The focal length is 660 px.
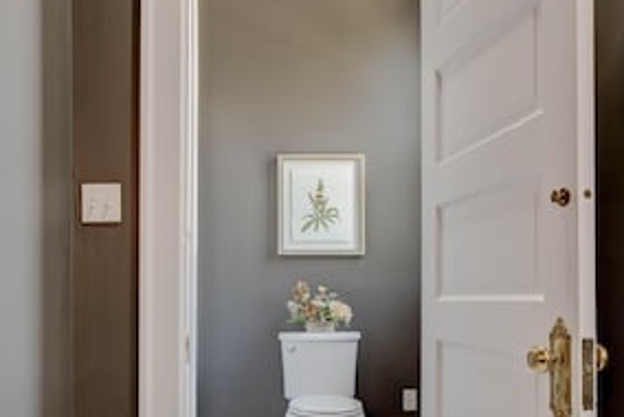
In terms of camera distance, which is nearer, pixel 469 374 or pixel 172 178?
pixel 469 374

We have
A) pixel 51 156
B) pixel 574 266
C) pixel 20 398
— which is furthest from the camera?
pixel 51 156

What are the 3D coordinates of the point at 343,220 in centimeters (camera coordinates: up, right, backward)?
(-9, 18, -381)

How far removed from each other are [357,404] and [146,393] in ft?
4.34

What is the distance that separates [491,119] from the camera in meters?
1.55

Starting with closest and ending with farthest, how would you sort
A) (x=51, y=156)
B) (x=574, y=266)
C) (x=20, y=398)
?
(x=574, y=266) → (x=20, y=398) → (x=51, y=156)

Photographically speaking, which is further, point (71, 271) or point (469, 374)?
point (71, 271)

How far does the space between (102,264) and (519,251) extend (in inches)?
46.7

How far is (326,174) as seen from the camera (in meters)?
3.84

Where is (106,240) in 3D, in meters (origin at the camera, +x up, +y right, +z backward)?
(-0.10, -0.59, -1.95)

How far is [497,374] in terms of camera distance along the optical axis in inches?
56.5

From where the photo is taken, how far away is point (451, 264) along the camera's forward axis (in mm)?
1734

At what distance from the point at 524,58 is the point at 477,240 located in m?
0.42

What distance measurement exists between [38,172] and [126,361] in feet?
1.88

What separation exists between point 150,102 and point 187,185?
0.25m

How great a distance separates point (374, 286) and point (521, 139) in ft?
8.14

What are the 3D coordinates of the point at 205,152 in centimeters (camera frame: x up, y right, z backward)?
(30, -60, -387)

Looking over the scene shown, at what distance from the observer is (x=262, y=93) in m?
3.94

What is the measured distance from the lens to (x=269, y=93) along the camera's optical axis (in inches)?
155

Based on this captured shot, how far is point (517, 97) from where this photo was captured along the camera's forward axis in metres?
1.44

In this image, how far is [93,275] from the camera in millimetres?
1928

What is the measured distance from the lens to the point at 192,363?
1.95m
